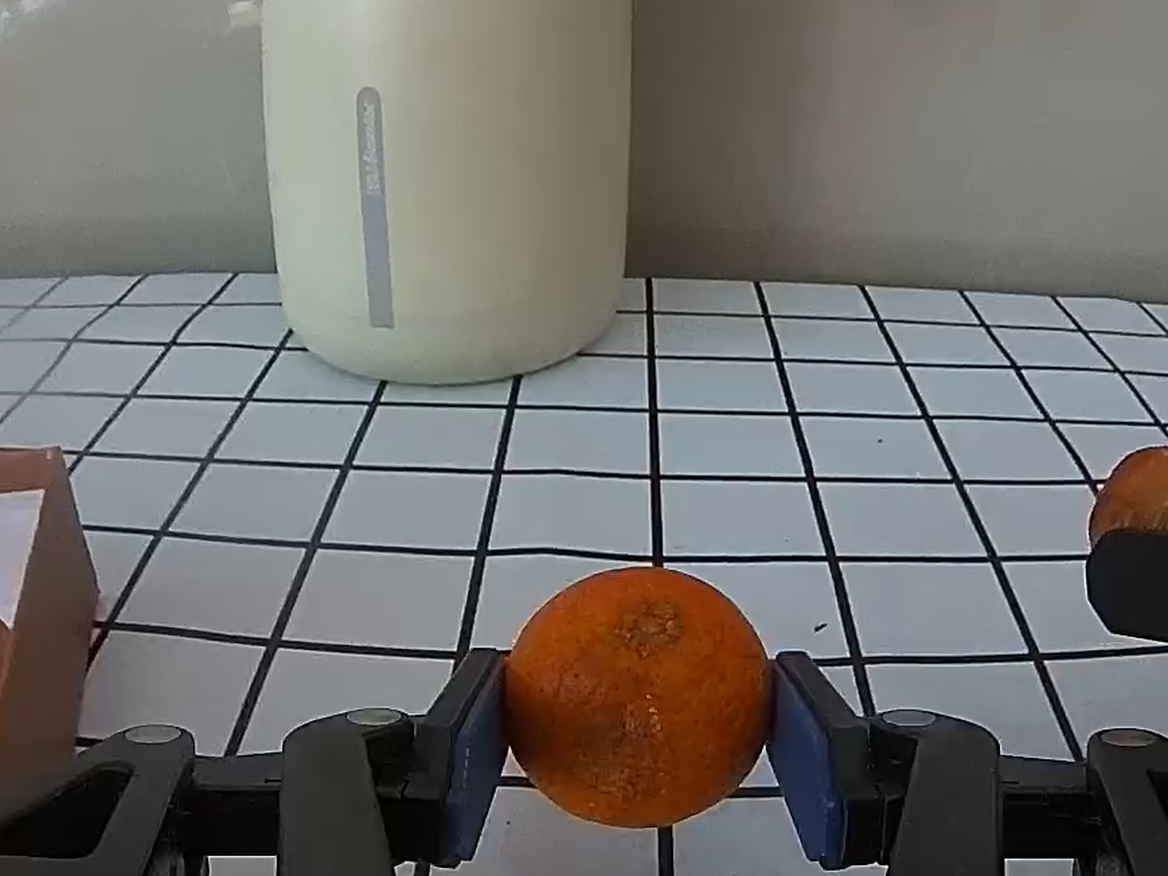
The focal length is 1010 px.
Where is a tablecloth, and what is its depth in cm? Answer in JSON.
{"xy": [910, 445], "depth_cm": 32.2}
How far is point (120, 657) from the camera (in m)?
0.221
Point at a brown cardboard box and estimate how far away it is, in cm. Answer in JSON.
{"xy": [36, 579], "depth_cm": 18.2}
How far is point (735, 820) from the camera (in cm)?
19.2
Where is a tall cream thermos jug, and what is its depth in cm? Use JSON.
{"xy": [452, 40], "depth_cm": 28.6}
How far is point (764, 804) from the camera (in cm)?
19.6
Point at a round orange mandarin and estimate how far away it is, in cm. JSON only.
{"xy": [637, 695], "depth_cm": 13.1}
